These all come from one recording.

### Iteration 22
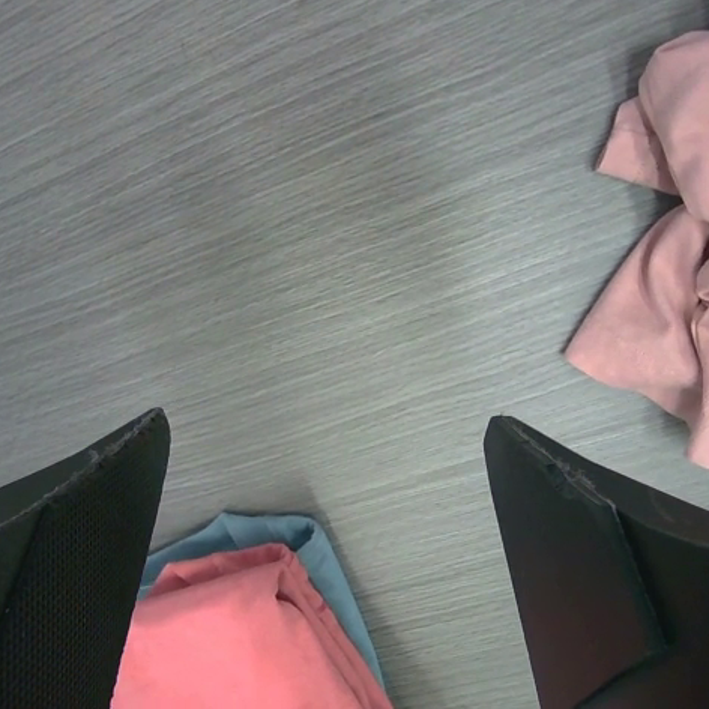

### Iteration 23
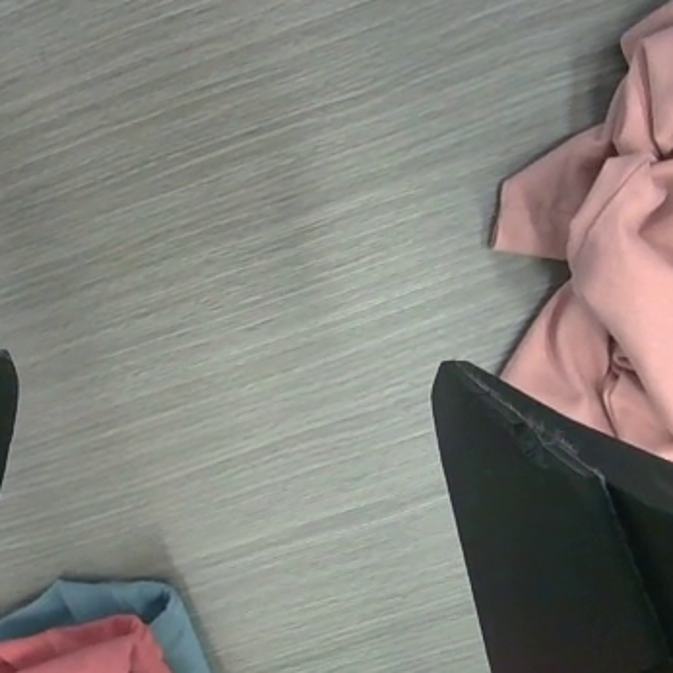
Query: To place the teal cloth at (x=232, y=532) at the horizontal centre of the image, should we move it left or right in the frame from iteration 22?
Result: Right
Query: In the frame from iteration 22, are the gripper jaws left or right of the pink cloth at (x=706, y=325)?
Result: Left
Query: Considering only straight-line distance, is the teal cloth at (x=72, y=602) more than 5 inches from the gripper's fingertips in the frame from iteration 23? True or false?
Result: True
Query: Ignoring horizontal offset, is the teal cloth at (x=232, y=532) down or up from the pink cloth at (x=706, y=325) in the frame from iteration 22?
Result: Down
